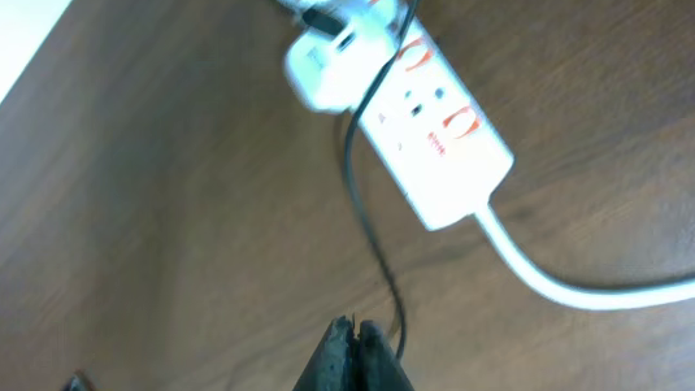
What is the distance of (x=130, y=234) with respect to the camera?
0.435m

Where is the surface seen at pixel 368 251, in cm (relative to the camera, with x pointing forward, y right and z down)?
(32.6, 1.6, 4.3)

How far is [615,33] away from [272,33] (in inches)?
10.03

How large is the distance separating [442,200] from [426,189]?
13mm

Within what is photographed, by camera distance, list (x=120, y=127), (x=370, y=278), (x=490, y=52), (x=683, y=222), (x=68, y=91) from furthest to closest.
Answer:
(x=68, y=91)
(x=120, y=127)
(x=370, y=278)
(x=490, y=52)
(x=683, y=222)

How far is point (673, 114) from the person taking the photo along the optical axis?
242 millimetres

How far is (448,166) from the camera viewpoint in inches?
10.78

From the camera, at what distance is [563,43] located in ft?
0.867

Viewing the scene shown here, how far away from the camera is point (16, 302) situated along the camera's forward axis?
1.706 feet

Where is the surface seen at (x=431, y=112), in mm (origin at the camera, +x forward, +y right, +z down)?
(275, 56, -55)

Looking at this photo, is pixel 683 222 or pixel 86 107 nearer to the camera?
pixel 683 222

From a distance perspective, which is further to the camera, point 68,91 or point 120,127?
point 68,91

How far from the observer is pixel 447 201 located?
277 mm

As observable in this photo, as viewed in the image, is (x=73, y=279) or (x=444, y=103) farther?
(x=73, y=279)

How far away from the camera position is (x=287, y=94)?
0.351 m

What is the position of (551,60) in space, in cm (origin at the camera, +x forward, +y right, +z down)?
(26.7, 13.3, -8.8)

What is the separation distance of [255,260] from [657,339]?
0.296 metres

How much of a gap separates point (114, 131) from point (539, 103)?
40.3 cm

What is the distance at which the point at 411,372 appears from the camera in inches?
12.46

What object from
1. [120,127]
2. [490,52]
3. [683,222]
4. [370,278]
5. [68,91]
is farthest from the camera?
[68,91]

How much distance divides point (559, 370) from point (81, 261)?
47.4 cm

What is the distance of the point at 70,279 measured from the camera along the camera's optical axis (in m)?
0.476

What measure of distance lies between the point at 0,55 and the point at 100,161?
6.41 inches
